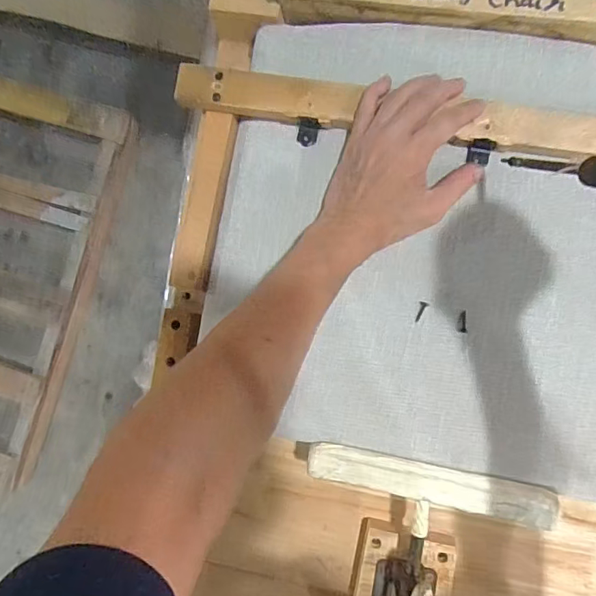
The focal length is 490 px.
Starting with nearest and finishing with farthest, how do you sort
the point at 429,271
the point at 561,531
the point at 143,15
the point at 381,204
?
the point at 381,204 → the point at 429,271 → the point at 561,531 → the point at 143,15

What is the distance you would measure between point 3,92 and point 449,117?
4.306 feet

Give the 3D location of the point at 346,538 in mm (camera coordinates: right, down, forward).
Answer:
(49, 240, 491)

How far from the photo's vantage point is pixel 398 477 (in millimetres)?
420

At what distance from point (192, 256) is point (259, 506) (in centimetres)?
26.4

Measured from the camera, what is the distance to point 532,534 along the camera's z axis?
473 mm

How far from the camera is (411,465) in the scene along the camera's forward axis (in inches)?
16.50

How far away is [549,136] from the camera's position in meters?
0.398

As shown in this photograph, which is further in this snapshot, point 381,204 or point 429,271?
point 429,271

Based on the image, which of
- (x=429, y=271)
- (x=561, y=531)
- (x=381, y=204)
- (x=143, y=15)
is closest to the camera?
(x=381, y=204)

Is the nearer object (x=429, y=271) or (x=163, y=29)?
(x=429, y=271)

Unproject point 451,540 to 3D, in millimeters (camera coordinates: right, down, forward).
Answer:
(148, 233, 472)

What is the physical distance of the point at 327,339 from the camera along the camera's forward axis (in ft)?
1.413

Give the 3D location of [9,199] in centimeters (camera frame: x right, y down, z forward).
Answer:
(-74.2, -25.4, 126.4)

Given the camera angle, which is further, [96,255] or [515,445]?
[96,255]

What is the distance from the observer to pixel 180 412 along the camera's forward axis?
0.250 meters

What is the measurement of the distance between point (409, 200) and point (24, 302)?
114.0cm

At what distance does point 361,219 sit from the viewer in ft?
1.257

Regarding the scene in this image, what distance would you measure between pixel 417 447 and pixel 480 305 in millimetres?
132

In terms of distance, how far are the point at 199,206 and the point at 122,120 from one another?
91.4 cm

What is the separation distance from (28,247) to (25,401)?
0.407m

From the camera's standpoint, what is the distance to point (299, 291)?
0.337 metres

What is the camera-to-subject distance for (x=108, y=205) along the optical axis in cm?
124.5
